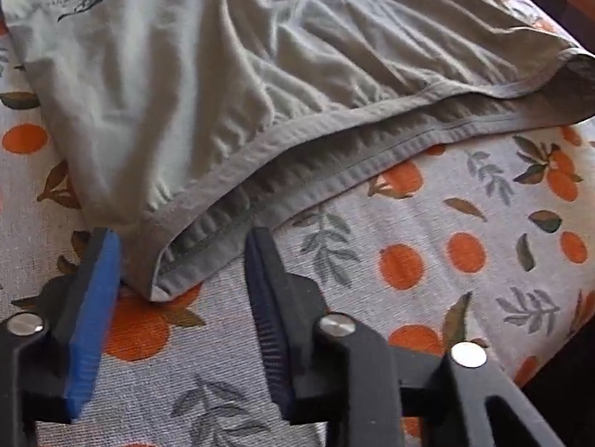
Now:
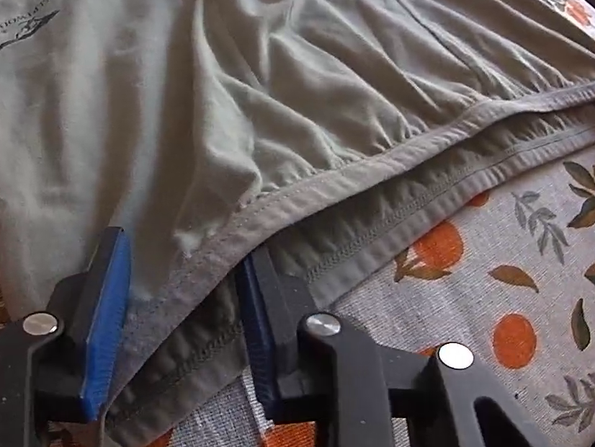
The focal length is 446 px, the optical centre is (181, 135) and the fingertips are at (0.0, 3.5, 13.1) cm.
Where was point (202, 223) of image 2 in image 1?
[233, 135]
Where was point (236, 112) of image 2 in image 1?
[253, 70]
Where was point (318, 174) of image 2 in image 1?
[314, 114]
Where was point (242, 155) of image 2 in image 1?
[261, 92]
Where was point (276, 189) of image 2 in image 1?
[286, 120]
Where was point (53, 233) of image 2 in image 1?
[115, 140]
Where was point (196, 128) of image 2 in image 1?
[224, 76]
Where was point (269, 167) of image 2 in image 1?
[279, 105]
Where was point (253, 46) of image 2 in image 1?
[266, 29]
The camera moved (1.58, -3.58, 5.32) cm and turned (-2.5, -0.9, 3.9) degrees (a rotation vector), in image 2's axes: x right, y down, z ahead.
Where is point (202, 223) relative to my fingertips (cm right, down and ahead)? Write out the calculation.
Same point in image 1: (233, 135)
Lens distortion: small
Without the rotation = (233, 135) rotated by (2.5, 0.9, -3.9) degrees = (239, 112)
Shift in y = 112 − 223 = -111 px
Pixels from centre = 112 − 135 = -23 px
Depth = (focal length × move down − pixels from centre × move ahead) / shift = (446 × (-3.58) − (-23) × 5.32) / (-111) = (-1596.68 − (-122.36)) / (-111) = -1474.32 / (-111) = 13.3 cm
Right of the camera = (x − centre x) × depth / focal length = (202 − 181) × 13.3 / 446 = 0.6 cm
Down from the camera = (y − centre y) × depth / focal length = (223 − 135) × 13.3 / 446 = 2.6 cm
From the fingertips = (right, down, depth) − fingertips = (0.6, 2.6, 13.3) − (0.0, 3.5, 13.1) = (0.6, -0.9, 0.2) cm
Between the fingers? yes
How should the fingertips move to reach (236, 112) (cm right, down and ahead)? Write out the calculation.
Same point in image 1: (253, 70)
Lens distortion: small
Without the rotation = (253, 70) rotated by (2.5, 0.9, -3.9) degrees = (255, 45)
Shift in y = 45 − 112 = -67 px
Pixels from centre = 45 − 135 = -90 px
Depth = (focal length × move down − pixels from centre × move ahead) / shift = (446 × (-3.58) − (-90) × 5.32) / (-67) = (-1596.68 − (-478.8)) / (-67) = -1117.88 / (-67) = 16.7 cm
Right of the camera = (x − centre x) × depth / focal length = (236 − 181) × 16.7 / 446 = 2.1 cm
Down from the camera = (y − centre y) × depth / focal length = (112 − 135) × 16.7 / 446 = -0.9 cm
From the fingertips = (right, down, depth) − fingertips = (2.1, -0.9, 16.7) − (0.0, 3.5, 13.1) = (2.1, -4.4, 3.6) cm
Between the fingers? no
